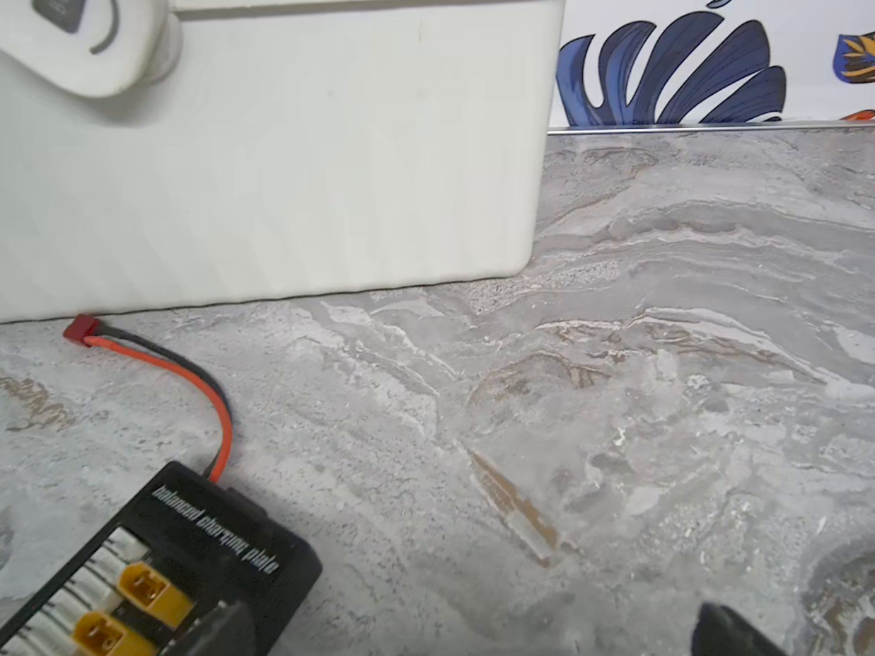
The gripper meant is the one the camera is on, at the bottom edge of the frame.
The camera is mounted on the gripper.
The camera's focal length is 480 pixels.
Measured along the approach axis, the fingertips are short of the white storage box at x=245, y=185 by 0.147 m.
Relative to the gripper's fingertips, the black charging plate at x=99, y=642 is positioned 0.105 m left, 0.037 m down and 0.024 m forward.
On the wrist cam picture, the white storage box at x=245, y=185 is away from where the fingers aim, vertically, by 0.062 m up.
